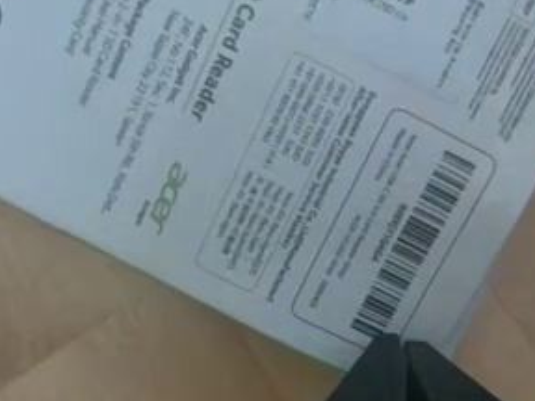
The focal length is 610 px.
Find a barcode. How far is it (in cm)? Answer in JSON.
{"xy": [446, 188], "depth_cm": 9.9}
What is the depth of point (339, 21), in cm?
9.6
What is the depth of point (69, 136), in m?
0.10
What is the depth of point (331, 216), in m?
0.10
